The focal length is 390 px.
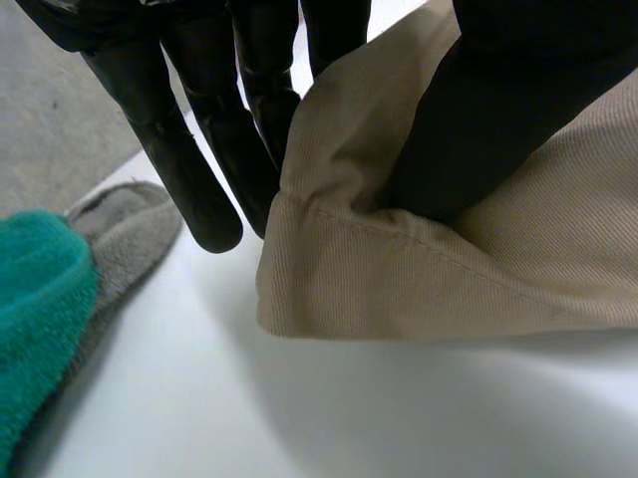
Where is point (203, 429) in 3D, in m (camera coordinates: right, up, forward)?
(-0.041, -0.066, 0.136)

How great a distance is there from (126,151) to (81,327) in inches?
15.63

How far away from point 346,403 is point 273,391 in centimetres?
2.9

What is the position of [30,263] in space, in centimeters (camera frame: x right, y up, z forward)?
(-17.4, -1.3, 23.3)

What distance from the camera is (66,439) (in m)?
0.17

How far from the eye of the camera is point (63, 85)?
46.6cm

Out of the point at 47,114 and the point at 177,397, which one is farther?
the point at 47,114

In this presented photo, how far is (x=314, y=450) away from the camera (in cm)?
11.2

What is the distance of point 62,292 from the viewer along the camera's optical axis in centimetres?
19.0

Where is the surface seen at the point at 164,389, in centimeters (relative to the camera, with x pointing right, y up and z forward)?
(-6.4, -6.1, 16.0)

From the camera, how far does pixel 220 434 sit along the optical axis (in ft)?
0.43

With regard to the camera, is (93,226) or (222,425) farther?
(93,226)

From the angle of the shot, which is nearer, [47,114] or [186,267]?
[186,267]

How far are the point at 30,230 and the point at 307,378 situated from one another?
0.795 ft

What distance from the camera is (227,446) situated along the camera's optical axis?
12.7 cm

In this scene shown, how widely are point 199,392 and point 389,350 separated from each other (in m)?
0.08

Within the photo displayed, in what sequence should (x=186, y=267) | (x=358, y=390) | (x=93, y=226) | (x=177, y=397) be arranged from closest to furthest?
1. (x=358, y=390)
2. (x=177, y=397)
3. (x=186, y=267)
4. (x=93, y=226)

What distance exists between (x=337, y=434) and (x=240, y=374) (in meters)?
0.05

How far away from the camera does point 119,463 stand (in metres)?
0.14

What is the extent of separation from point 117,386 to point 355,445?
123mm

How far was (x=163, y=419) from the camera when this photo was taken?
14.9 centimetres

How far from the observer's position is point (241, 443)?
0.12 metres

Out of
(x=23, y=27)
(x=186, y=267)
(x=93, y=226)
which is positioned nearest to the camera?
(x=186, y=267)
